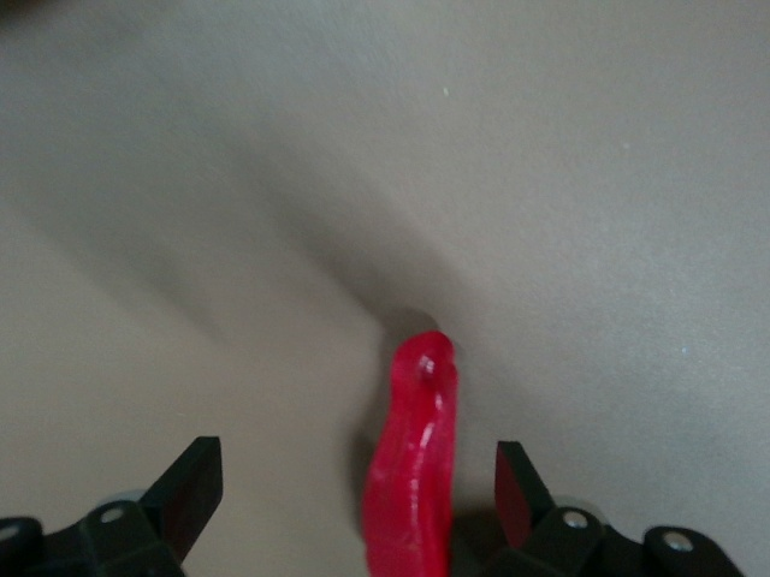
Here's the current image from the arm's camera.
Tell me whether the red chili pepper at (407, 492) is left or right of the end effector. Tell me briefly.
Relative to my fingers, the red chili pepper at (407, 492) is on my right.
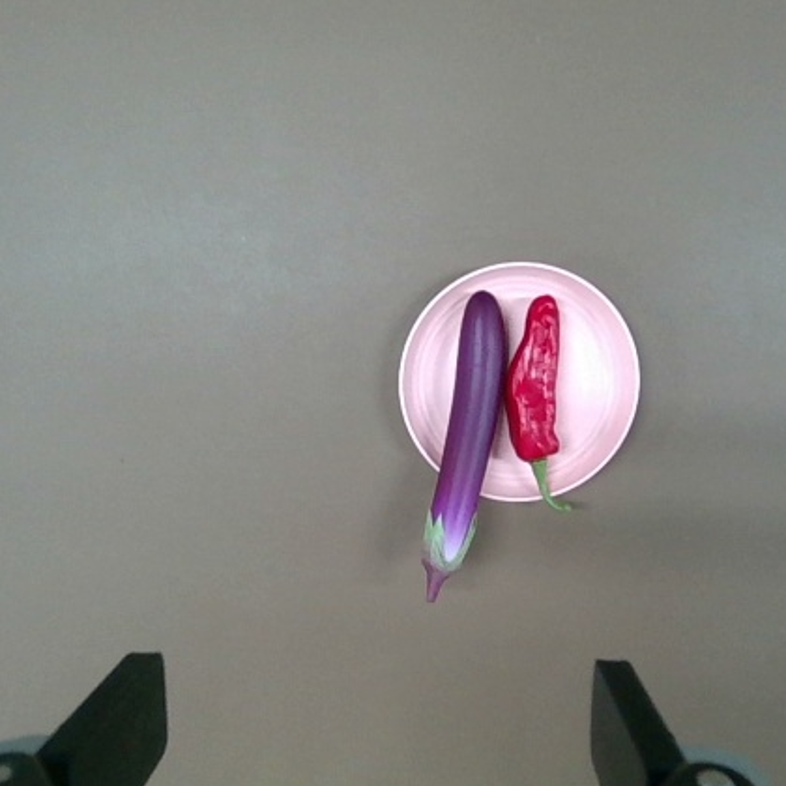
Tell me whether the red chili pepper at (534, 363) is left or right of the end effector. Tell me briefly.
Relative to my fingers, the red chili pepper at (534, 363) is on my right.
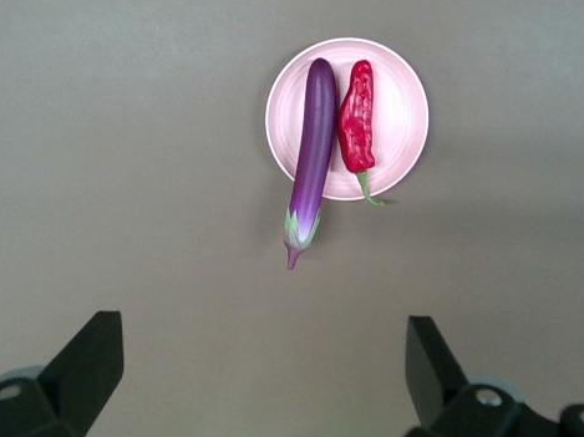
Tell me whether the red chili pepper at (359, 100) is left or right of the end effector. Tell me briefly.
Relative to my fingers, the red chili pepper at (359, 100) is on my right.
